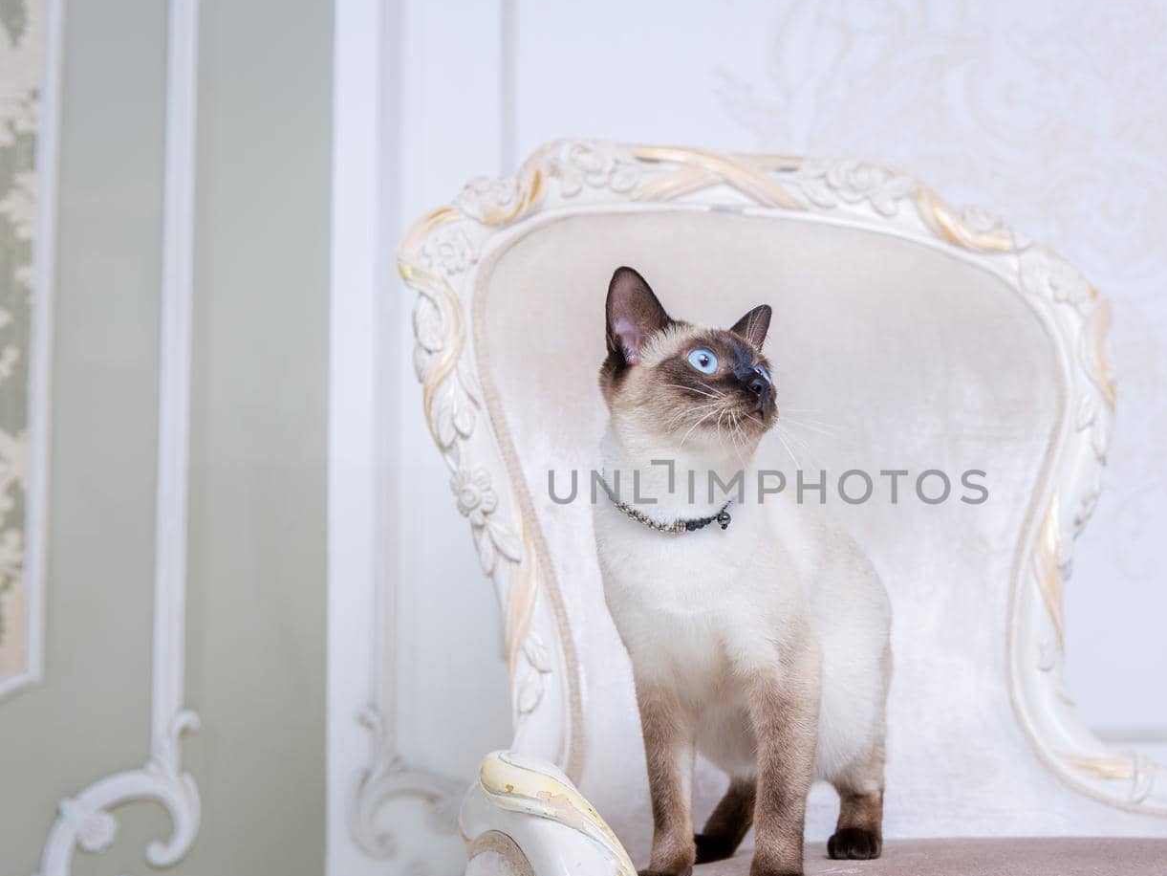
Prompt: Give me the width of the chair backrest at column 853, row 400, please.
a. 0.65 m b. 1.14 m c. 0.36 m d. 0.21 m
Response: a. 0.65 m

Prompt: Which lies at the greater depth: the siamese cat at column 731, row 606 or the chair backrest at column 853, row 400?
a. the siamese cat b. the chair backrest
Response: b. the chair backrest

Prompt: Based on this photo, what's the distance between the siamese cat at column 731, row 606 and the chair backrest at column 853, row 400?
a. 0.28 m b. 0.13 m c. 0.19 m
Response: a. 0.28 m

